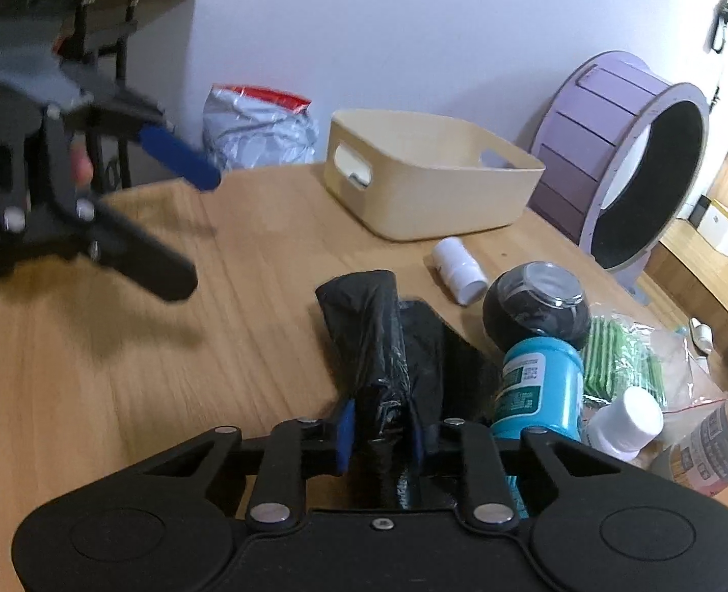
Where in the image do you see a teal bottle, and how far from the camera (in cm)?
(538, 387), 15.8 cm

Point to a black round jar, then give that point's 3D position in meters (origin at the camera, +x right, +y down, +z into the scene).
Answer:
[536,309], at (0.097, 0.007, 0.198)

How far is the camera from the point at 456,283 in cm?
25.6

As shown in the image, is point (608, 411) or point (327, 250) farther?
point (327, 250)

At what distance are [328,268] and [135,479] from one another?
21.9 cm

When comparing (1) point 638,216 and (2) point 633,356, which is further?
(1) point 638,216

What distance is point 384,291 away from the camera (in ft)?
0.588

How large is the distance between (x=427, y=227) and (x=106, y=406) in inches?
10.07

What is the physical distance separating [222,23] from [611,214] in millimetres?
1568

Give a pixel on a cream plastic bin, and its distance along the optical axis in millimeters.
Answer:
[429,170], 252 millimeters

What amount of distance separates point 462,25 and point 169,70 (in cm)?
71.4

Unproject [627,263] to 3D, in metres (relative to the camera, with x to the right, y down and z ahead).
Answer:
(1.040, -0.142, 1.240)

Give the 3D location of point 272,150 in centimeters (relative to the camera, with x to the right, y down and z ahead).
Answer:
(-18.7, -29.6, 71.9)

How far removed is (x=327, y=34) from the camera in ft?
2.312

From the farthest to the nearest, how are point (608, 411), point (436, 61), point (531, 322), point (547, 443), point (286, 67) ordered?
1. point (436, 61)
2. point (286, 67)
3. point (531, 322)
4. point (608, 411)
5. point (547, 443)

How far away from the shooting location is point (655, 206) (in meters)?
1.224

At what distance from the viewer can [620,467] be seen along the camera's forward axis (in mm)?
58

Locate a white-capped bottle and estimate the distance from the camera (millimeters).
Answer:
(625, 423), 136 millimeters

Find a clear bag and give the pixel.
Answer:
[622, 359]

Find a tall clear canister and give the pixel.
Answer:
(720, 446)

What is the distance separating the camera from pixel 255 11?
607 mm

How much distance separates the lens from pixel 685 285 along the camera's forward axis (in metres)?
1.417

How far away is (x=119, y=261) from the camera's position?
0.109 metres
